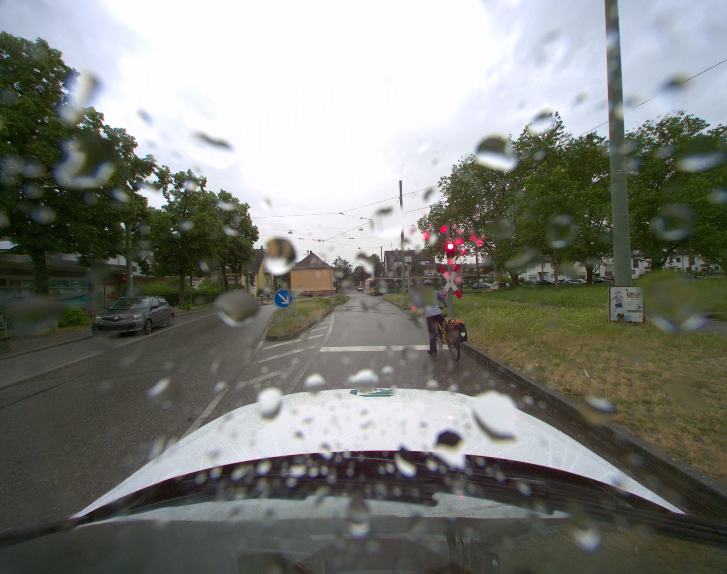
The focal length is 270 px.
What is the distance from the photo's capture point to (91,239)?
13.9 metres

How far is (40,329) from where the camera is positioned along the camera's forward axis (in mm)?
12232

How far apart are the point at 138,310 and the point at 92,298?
617 inches

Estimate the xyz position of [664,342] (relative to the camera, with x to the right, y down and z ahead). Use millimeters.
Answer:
(5943, 1134, 5466)

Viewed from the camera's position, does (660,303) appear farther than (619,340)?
Yes

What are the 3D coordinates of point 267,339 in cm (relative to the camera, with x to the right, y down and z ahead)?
(-318, 169, 855)

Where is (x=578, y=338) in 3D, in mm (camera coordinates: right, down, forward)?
(4640, 1155, 6014)

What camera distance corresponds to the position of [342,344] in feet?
29.3

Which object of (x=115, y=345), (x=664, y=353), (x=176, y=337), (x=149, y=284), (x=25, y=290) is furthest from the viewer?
(x=149, y=284)

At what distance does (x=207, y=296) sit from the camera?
33837 mm

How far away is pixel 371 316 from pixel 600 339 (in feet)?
30.3

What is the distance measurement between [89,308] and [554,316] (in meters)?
25.1

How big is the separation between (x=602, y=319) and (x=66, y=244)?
22.2 m

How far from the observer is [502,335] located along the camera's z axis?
6724mm

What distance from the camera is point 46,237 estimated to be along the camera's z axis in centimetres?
1265

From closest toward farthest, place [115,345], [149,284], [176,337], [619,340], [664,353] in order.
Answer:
[664,353] < [619,340] < [115,345] < [176,337] < [149,284]

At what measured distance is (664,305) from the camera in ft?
35.3

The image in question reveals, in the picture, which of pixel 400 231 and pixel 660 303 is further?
pixel 400 231

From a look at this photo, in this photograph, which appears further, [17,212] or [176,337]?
[17,212]

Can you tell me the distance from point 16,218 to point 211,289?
2436 centimetres

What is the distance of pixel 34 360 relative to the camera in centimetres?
712

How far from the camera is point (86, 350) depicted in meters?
8.21

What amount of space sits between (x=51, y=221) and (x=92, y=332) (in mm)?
6509
